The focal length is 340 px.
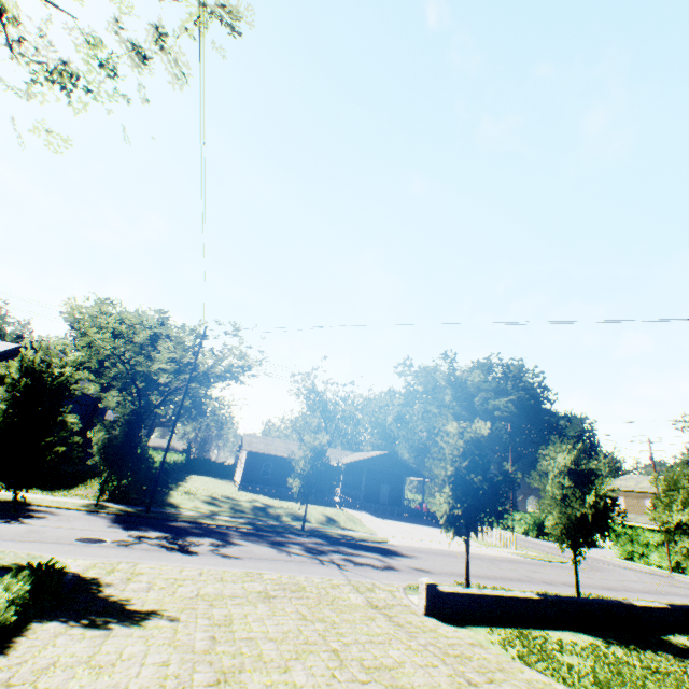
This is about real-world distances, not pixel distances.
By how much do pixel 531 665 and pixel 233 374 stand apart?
26525 mm

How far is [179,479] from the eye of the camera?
40.6 metres

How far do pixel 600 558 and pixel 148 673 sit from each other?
1747 inches

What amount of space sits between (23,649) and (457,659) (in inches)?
312

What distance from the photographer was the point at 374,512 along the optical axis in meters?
35.9

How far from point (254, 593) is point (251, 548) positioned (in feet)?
20.4

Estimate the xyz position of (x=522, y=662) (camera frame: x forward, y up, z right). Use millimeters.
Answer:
(7977, -7366, 4125)

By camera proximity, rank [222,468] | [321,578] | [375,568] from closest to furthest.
[321,578] → [375,568] → [222,468]

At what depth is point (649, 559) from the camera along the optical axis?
34094 millimetres

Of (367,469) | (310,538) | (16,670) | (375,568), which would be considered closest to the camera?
(16,670)

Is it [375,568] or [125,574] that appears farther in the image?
[375,568]

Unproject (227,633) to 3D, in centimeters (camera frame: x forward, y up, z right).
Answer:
(716, -601, -243)

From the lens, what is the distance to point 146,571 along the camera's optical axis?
35.4ft

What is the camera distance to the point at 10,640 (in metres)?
5.68

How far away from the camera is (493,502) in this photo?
14.3 metres

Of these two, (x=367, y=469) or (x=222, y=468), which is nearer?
(x=367, y=469)

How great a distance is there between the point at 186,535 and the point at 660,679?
56.6 feet

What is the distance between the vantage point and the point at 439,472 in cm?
1573

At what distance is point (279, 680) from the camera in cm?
545

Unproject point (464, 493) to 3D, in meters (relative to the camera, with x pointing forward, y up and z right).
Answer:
(15.40, -6.66, 5.37)

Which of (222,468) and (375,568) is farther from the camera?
(222,468)

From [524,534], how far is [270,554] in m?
45.6

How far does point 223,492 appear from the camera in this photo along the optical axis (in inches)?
1270
